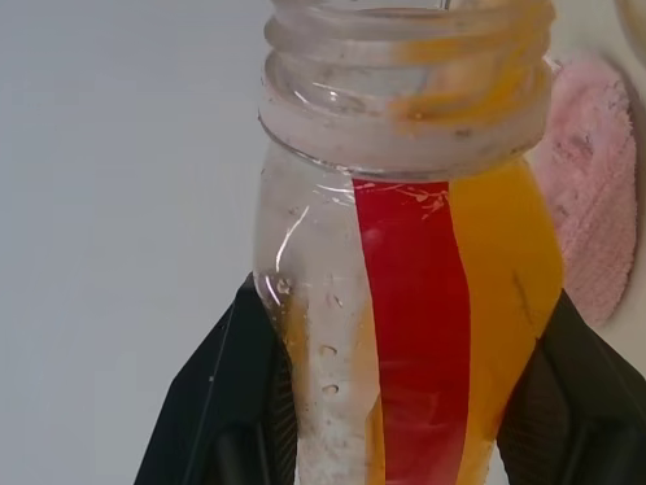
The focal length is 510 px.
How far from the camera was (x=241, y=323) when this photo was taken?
0.073 metres

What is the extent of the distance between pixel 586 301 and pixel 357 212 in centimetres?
28.8

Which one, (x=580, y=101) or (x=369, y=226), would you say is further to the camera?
(x=580, y=101)

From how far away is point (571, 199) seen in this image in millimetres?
314

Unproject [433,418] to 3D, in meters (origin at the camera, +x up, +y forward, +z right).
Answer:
(-0.023, 0.068, 0.015)

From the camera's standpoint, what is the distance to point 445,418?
0.068m

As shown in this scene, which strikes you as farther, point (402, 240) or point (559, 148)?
point (559, 148)

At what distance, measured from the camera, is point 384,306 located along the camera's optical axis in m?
0.063

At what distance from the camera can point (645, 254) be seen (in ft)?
0.976

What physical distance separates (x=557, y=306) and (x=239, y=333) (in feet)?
0.145

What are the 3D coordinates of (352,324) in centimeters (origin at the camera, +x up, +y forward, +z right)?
(-1.1, 6.5, 0.4)

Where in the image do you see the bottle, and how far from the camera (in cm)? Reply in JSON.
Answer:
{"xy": [415, 304], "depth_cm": 6.2}

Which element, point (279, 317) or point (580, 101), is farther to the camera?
point (580, 101)

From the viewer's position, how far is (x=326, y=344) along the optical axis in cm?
6.8

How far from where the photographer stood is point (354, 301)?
6.5cm

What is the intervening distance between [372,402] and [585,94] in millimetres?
327

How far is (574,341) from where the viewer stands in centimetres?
6.4
